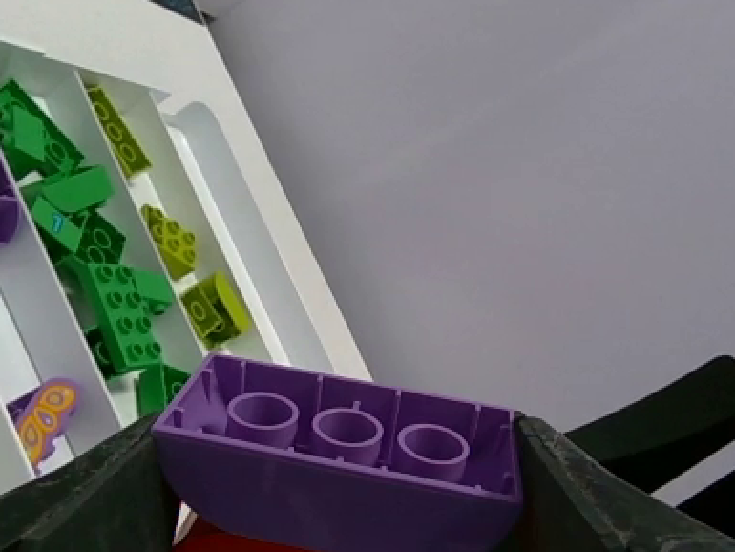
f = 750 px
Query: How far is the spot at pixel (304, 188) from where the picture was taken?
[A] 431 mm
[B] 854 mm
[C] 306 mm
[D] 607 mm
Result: B
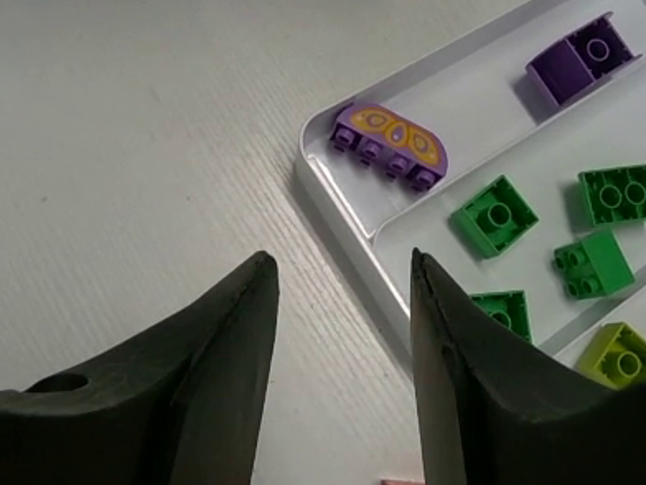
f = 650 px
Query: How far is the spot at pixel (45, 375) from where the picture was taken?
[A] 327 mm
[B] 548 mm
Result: A
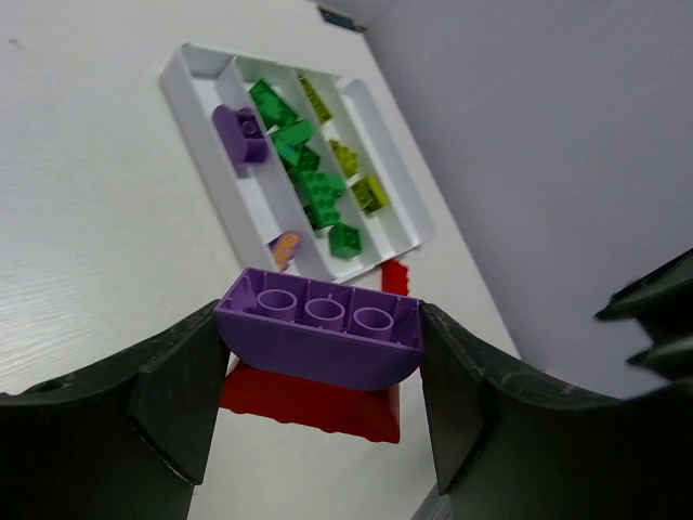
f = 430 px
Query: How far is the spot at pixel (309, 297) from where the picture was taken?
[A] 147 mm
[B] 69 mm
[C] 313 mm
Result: A
